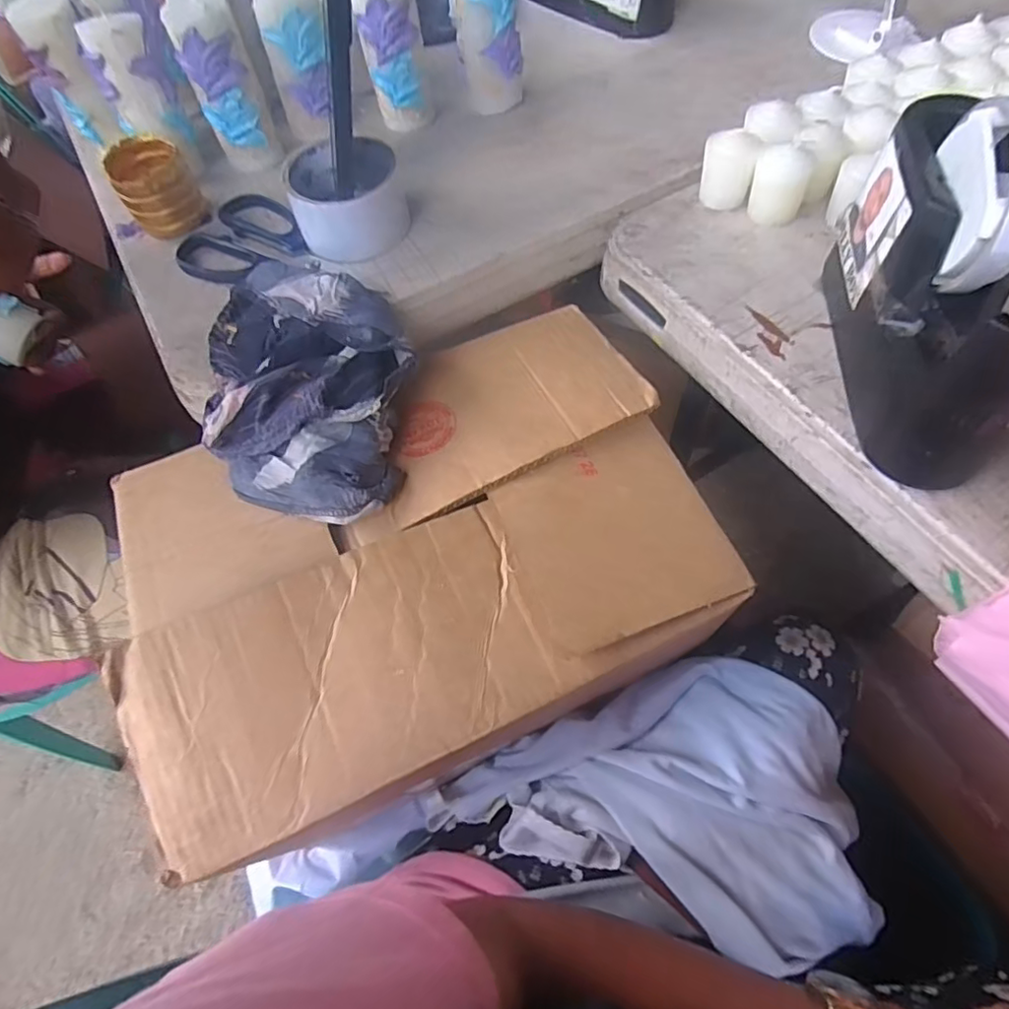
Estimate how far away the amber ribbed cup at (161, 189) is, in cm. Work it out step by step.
Edges: (125, 138), (186, 235)
Physical size ≈ 8.9 cm
Apparent size = √((186 - 125)² + (235 - 138)²) = 115 px
Focal length ≈ 600 px
Distance = focal length × physical size / apparent size = 600 × 8.9 / 115 = 46.4 cm
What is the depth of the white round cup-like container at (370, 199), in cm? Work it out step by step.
Edges: (326, 141), (360, 262)
Physical size ≈ 9.4 cm
Apparent size = √((360 - 326)² + (262 - 141)²) = 126 px
Distance = focal length × physical size / apparent size = 600 × 9.4 / 126 = 44.8 cm
